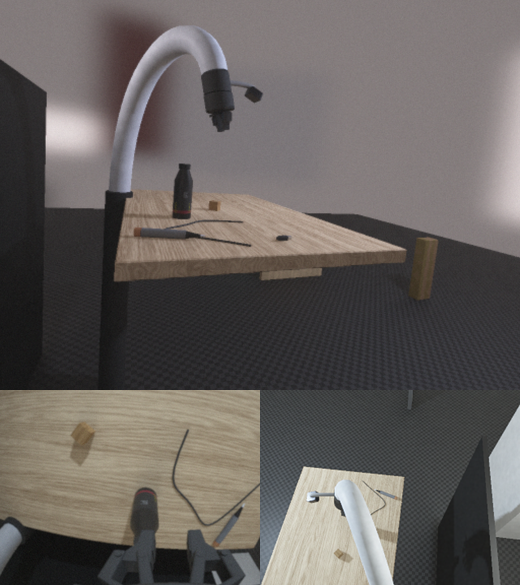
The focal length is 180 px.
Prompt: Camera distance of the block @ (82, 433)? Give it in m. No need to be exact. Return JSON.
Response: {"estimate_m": 0.31}

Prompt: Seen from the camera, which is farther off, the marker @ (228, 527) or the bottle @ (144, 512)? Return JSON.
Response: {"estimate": "marker"}

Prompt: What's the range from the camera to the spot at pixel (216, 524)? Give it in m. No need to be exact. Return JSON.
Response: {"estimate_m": 0.39}

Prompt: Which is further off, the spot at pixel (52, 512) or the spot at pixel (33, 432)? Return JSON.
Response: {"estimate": "spot at pixel (52, 512)"}

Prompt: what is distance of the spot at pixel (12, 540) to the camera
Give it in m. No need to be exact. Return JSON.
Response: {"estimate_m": 0.41}

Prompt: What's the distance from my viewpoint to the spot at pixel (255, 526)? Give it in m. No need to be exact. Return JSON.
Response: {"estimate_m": 0.38}

